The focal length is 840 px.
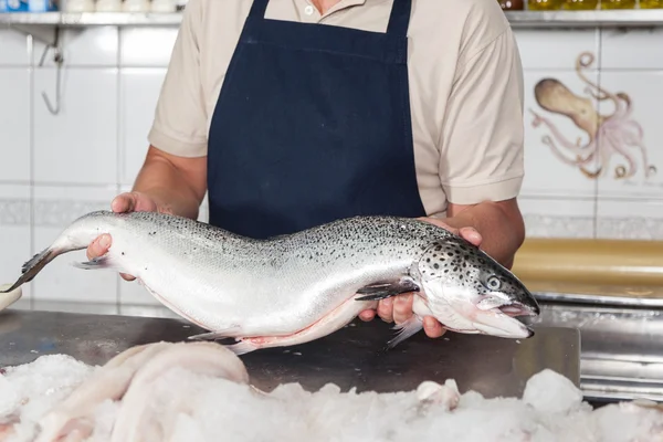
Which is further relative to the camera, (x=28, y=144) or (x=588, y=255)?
(x=28, y=144)

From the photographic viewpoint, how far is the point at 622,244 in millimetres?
2777

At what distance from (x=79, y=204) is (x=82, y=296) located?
1.25 ft

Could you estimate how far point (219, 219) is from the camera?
6.36 ft

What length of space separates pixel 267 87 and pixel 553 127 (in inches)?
64.6

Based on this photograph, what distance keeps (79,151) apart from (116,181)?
0.20 m

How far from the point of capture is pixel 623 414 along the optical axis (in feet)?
3.31

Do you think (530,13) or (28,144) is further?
(28,144)

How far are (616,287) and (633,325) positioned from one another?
543mm

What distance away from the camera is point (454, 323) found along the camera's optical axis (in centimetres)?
134

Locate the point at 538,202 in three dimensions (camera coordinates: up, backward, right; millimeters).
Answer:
(69, -3193, 789)

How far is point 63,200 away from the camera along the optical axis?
11.3 ft

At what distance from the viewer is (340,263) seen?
54.6 inches

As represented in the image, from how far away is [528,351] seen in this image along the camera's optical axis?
152 cm

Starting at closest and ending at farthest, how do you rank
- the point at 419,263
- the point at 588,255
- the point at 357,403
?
the point at 357,403 < the point at 419,263 < the point at 588,255

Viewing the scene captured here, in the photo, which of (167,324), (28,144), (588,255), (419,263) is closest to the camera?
(419,263)

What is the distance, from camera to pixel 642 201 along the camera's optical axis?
10.3 feet

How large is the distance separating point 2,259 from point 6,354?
2.18m

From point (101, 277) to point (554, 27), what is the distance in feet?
6.72

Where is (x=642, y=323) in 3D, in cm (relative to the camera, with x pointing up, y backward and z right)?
(-24, -193, 72)

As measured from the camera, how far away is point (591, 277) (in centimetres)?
267

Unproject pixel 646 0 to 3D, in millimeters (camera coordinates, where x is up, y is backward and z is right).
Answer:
(761, -2893, 1088)

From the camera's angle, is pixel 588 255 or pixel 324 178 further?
pixel 588 255
